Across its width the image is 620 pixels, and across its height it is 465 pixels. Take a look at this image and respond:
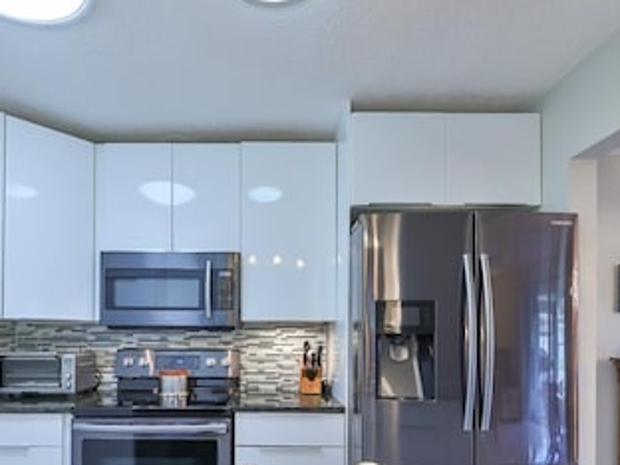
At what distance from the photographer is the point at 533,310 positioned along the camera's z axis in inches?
88.0

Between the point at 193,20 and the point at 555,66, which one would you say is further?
the point at 555,66

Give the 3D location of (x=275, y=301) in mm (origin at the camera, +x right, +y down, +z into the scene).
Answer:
(-198, 379, 2825)

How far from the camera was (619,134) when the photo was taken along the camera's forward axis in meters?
2.16

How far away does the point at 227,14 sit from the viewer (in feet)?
6.39

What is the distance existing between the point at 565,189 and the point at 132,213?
6.87 feet

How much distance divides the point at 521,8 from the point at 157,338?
2336 millimetres

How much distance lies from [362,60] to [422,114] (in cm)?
54

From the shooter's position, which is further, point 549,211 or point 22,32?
point 549,211

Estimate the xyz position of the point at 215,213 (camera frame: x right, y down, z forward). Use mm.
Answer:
(-519, -87, 2864)

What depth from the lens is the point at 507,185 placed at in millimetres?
2693

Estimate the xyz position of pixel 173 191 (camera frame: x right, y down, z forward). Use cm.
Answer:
(-75, -20, 287)

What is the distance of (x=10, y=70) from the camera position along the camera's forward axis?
226 centimetres

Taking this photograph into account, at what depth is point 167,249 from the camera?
2.81 metres

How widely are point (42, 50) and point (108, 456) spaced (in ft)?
5.71

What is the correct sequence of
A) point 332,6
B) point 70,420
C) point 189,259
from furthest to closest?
point 189,259 > point 70,420 > point 332,6

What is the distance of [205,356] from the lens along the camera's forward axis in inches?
114

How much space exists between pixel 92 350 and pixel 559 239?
2482 mm

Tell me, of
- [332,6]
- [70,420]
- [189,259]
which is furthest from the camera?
[189,259]

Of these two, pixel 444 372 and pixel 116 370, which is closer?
pixel 444 372

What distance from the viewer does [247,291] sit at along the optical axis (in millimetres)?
2816

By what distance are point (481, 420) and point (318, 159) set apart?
1545mm

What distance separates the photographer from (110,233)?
2.79 m
